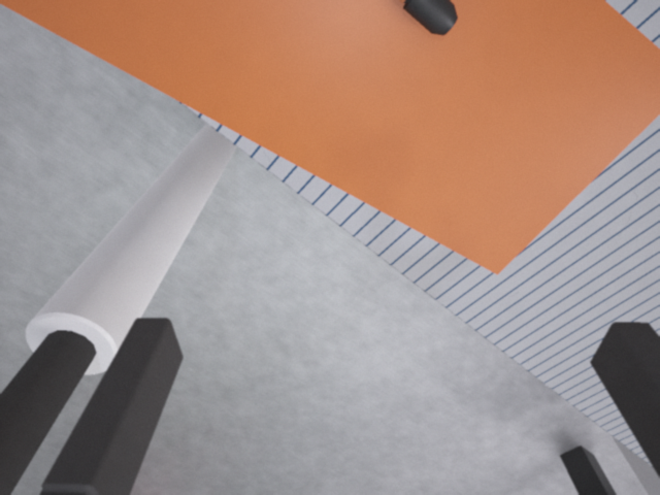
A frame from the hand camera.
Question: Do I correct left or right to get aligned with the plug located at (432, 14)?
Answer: right

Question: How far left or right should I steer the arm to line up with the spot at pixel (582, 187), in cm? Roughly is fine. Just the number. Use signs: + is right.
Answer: 19

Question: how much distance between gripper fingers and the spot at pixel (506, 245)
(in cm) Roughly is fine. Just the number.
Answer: 32

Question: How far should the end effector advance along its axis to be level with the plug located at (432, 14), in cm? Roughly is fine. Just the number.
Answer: 23

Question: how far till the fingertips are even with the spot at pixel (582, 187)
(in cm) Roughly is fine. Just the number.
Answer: 25

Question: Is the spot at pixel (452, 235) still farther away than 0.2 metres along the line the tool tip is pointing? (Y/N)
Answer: Y

